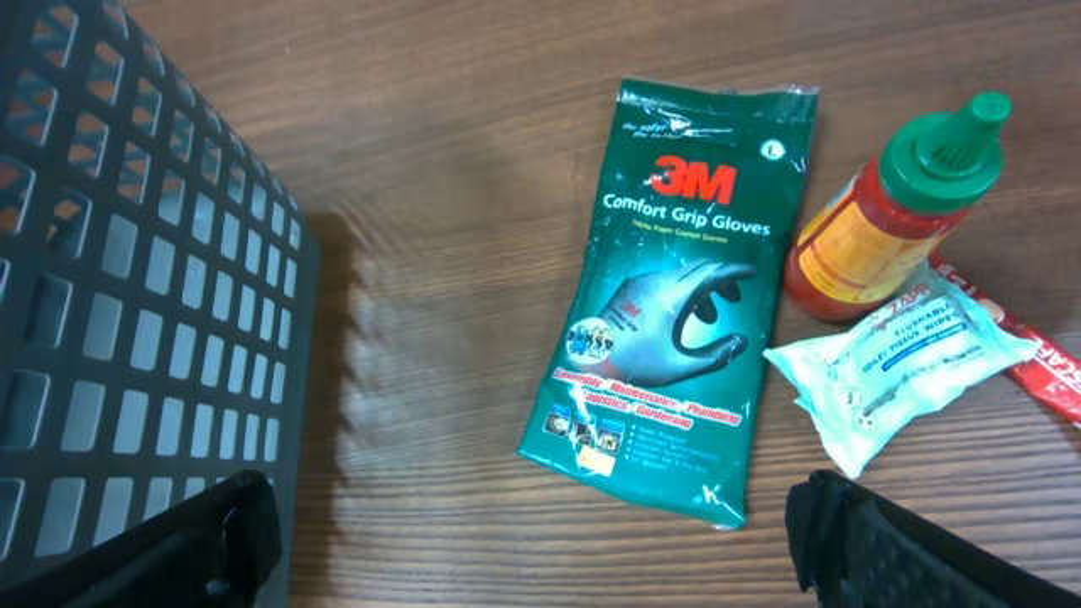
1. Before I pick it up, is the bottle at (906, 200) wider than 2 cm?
yes
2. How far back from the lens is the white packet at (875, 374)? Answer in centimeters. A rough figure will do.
It's roughly 30 cm from the lens.
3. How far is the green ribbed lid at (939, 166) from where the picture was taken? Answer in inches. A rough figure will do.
Estimated at 8 in.
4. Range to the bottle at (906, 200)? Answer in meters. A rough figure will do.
I'd say 0.22 m.
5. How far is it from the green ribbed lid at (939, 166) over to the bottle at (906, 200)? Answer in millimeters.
Estimated: 17 mm.
